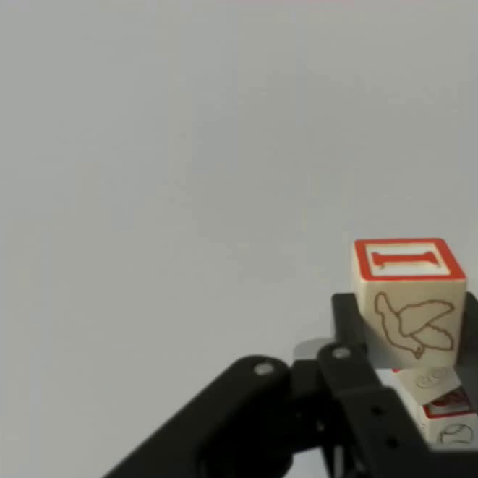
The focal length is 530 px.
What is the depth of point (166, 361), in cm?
29.3
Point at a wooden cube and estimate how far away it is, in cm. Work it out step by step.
Position in the image: (416, 329)
Edge pixels: (409, 239), (411, 370)
Span in pixels = sqrt((411 - 409)^2 + (370 - 239)^2) = 131 px
Physical span: about 3.9 cm
Distance = focal length * physical span / span in pixels = 530 * 3.9 / 131 = 15.8 cm
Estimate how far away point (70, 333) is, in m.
0.279
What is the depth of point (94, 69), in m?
0.216
